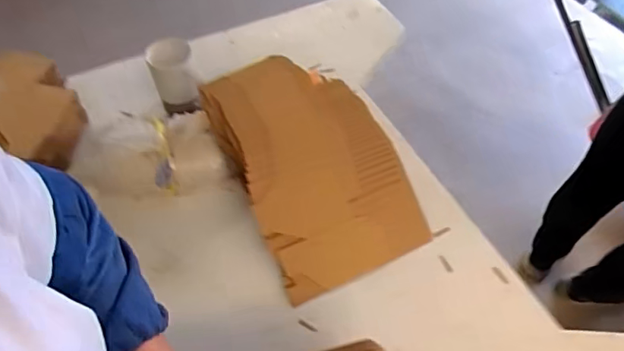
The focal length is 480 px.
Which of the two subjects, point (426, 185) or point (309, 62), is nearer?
point (426, 185)

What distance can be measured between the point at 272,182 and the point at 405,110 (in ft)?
4.356

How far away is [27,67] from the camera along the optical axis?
0.972m

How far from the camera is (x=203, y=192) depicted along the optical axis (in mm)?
875

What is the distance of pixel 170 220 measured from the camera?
2.809 ft

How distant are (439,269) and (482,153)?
3.860 ft

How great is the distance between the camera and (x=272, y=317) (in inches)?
29.44

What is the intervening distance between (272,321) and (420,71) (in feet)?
5.289

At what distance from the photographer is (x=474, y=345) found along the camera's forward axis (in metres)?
0.715

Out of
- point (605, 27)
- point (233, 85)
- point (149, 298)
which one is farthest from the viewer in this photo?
point (605, 27)

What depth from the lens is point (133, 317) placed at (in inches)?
17.45

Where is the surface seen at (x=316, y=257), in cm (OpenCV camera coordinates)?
(0.8, 13.2, 77.3)

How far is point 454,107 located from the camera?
1.998m

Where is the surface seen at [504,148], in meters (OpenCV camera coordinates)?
(0.732, -0.103, 1.839)

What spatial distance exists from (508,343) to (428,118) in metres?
1.362

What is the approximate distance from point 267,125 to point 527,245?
3.613ft

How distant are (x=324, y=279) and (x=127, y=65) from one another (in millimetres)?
656

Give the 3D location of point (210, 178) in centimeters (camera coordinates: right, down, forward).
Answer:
(-18.2, 0.5, 86.8)

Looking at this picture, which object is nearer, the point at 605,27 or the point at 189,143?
the point at 189,143

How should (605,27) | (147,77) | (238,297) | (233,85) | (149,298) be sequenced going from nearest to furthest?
1. (149,298)
2. (238,297)
3. (233,85)
4. (147,77)
5. (605,27)

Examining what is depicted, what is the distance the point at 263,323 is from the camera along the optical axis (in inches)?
29.25

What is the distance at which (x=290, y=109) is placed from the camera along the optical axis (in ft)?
2.843

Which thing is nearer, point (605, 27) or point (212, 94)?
point (212, 94)
